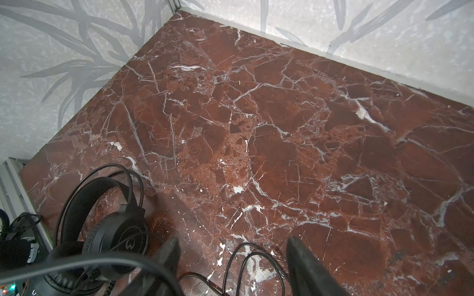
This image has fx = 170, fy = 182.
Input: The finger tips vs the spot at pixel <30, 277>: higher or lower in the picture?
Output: higher
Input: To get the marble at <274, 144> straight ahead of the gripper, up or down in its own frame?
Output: down
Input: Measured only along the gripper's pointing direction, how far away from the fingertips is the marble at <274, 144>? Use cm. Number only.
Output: 26.2
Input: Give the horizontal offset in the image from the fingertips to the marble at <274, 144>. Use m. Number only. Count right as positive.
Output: +0.097
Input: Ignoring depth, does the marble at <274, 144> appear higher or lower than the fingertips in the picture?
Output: higher
